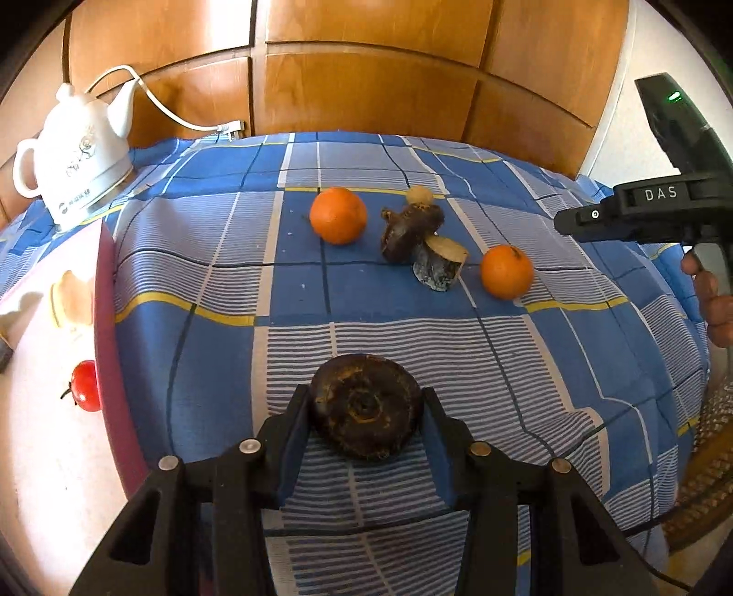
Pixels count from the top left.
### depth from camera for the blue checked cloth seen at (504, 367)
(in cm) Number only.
14.8

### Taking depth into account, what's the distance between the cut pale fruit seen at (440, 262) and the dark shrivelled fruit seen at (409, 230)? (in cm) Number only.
2.7

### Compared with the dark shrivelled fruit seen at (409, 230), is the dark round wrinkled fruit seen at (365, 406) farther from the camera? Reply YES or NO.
NO

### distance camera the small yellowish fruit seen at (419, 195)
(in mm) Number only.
237

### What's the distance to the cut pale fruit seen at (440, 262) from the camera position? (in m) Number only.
0.169

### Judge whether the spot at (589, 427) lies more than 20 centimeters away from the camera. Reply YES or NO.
NO

